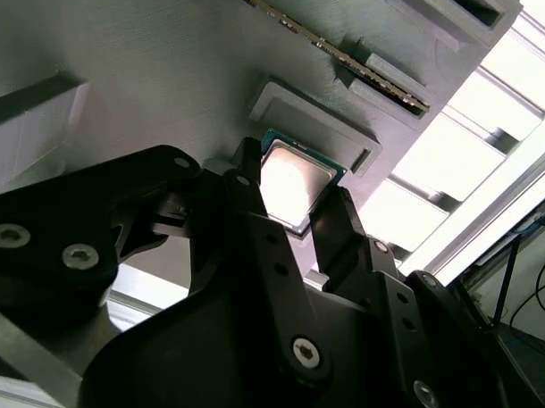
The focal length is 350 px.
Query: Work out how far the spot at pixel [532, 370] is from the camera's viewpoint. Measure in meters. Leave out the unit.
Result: 1.458
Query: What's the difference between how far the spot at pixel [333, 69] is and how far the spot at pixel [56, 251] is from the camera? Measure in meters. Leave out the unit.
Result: 0.084
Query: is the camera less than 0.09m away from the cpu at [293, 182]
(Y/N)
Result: N
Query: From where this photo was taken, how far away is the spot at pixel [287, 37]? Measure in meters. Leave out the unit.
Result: 0.142
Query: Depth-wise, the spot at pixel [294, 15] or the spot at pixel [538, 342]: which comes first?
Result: spot at pixel [294, 15]
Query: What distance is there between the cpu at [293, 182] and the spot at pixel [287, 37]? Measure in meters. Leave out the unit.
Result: 0.060
